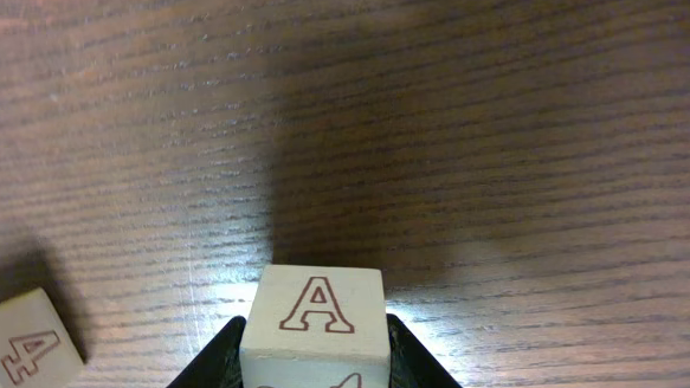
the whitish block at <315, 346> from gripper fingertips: 2 cm
